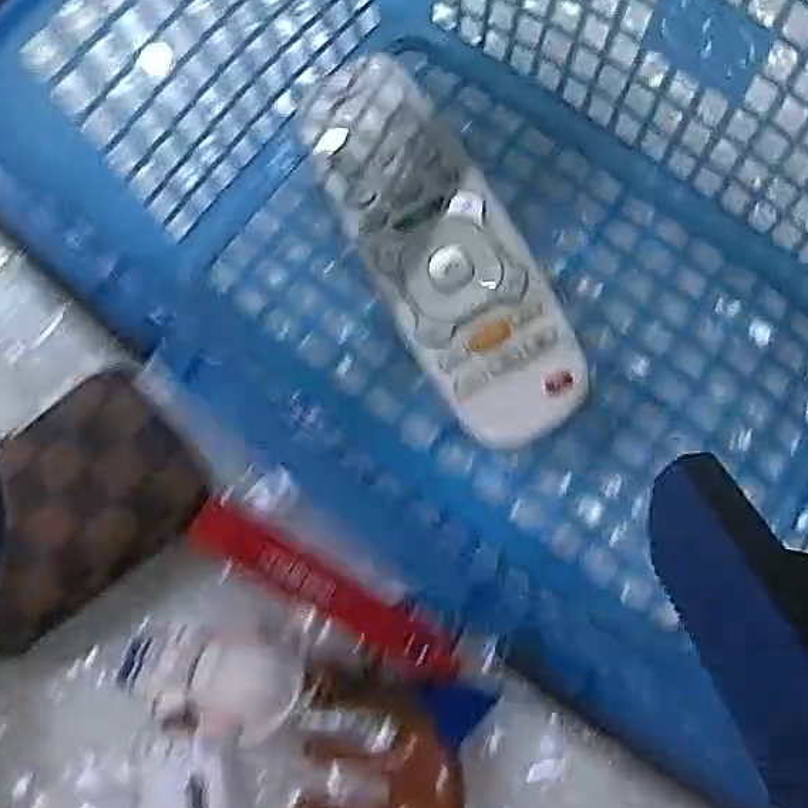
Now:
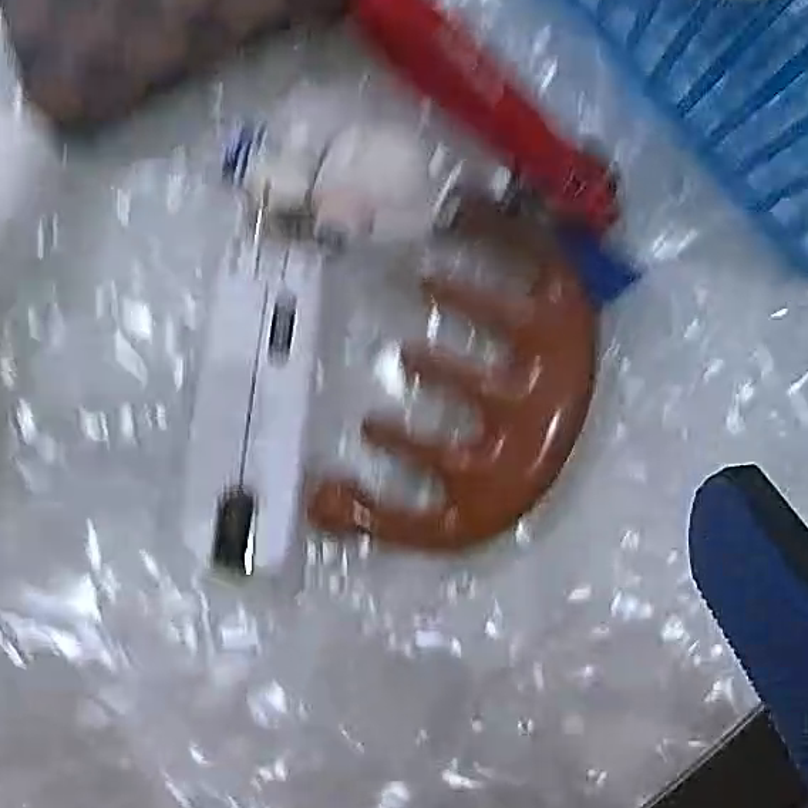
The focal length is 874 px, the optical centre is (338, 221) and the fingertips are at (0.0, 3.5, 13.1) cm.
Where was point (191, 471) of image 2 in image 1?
out of view
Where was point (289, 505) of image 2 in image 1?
out of view
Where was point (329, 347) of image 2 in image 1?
[240, 802]
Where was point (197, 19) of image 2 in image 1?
[68, 556]
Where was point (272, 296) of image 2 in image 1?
[185, 772]
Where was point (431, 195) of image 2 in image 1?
[290, 685]
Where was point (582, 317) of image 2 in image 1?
[440, 756]
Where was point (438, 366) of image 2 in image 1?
[330, 806]
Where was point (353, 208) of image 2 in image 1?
[221, 725]
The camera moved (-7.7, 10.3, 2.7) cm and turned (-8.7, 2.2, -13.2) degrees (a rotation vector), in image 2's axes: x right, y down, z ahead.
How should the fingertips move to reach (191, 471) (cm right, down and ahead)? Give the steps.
Same point in image 1: out of view, so can't triangulate
Depth ≈ 22.2 cm
Right of the camera ≈ -3.9 cm
Down from the camera ≈ 6.6 cm
Offset = (right, down, depth) - fingertips = (-3.9, 6.6, 22.2) - (0.0, 3.5, 13.1) = (-3.9, 3.1, 9.1) cm
Between the fingers? no
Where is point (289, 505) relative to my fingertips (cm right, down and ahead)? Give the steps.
Same point in image 1: out of view, so can't triangulate
Depth ≈ 21.7 cm
Right of the camera ≈ -1.3 cm
Down from the camera ≈ 7.3 cm
Offset = (right, down, depth) - fingertips = (-1.3, 7.3, 21.7) - (0.0, 3.5, 13.1) = (-1.3, 3.8, 8.6) cm
Between the fingers? no
